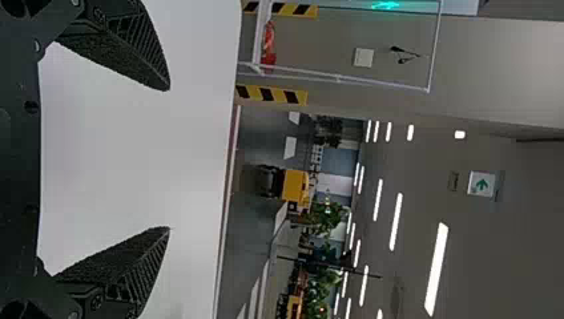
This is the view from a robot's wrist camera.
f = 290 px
- Distance of the point at (209, 208) from the lens, in meters?
- Looking through the camera, the point at (209, 208) is about 0.56 m away.
- Q: distance between the point at (386, 261) and the point at (397, 247), in meters?
- The vector from the point at (386, 261) to the point at (397, 247) has a length of 0.75 m.
- How far would I have to move to get from the point at (462, 28) to the point at (209, 208) in a straight line, in meters?
- In the real scene, the point at (462, 28) and the point at (209, 208) are separated by 2.18 m, point to point.
- I'd like the distance from the camera to the point at (377, 49). [meters]
- From where the picture was taken, the point at (377, 49) is about 2.03 m away.
- Has the point at (462, 28) got more than 1 m of space between it and the camera? (yes/no)
- Yes
- Along the viewing direction, how far away is the point at (386, 261), in meters?
- The point at (386, 261) appears at a camera distance of 6.63 m.
- What's the camera depth reading for the point at (397, 247), in meters?
- Seen from the camera, the point at (397, 247) lies at a depth of 6.06 m.
